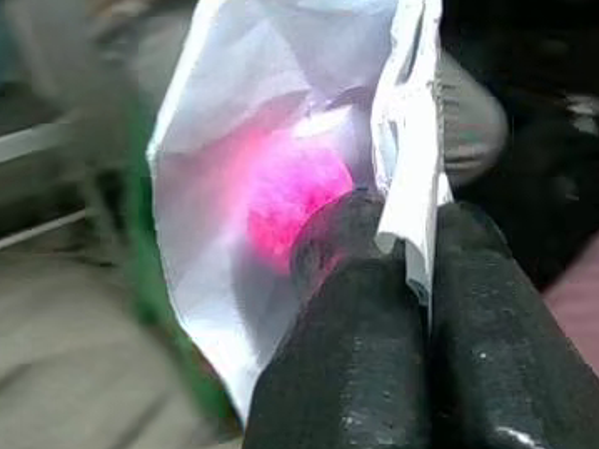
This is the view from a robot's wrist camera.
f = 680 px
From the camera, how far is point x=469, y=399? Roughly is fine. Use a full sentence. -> The estimated depth of point x=469, y=399 from the camera is 6 cm.
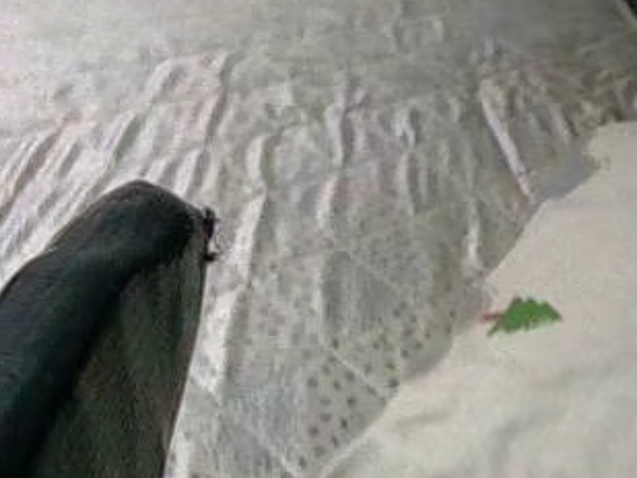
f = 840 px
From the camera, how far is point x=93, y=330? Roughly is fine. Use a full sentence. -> The estimated depth of point x=93, y=330 from the camera is 7 cm.
